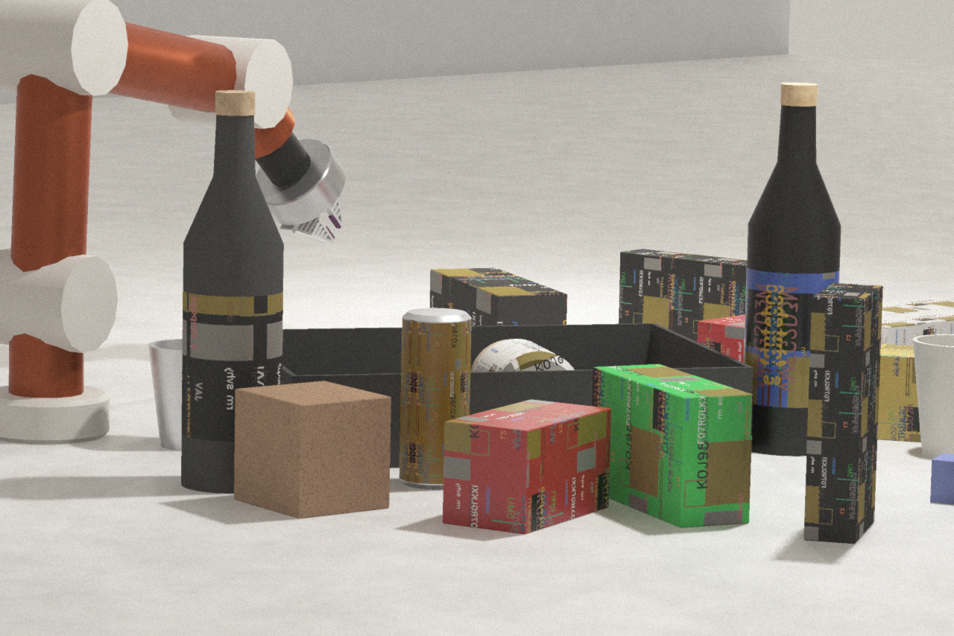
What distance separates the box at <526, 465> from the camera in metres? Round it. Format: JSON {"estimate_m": 2.5}
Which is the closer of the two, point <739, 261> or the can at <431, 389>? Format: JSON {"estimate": "can at <431, 389>"}
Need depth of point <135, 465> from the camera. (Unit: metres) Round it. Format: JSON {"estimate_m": 2.8}
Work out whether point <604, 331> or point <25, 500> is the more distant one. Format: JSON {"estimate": "point <604, 331>"}
